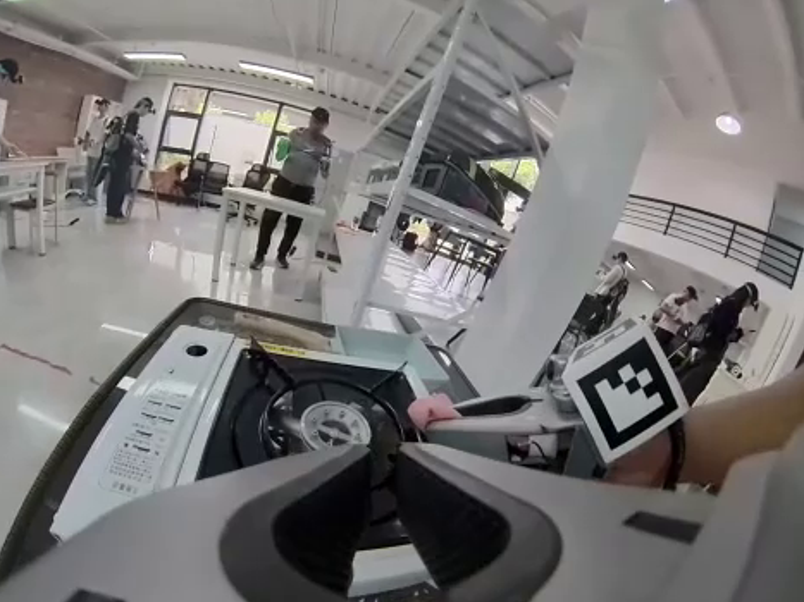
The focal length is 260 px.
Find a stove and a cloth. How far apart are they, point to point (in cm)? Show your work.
Stove: at (174, 423), depth ≈ 16.6 cm
Cloth: at (432, 411), depth ≈ 22.4 cm
Difference across the image ≈ 21.2 cm
Depth difference = 22.4 − 16.6 = 5.8 cm
Total distance = √(difference across the image² + depth difference²) = √(21.2² + 5.8²) = 22.0 cm
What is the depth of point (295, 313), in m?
1.968
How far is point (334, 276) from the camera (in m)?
2.628
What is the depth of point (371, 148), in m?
2.005
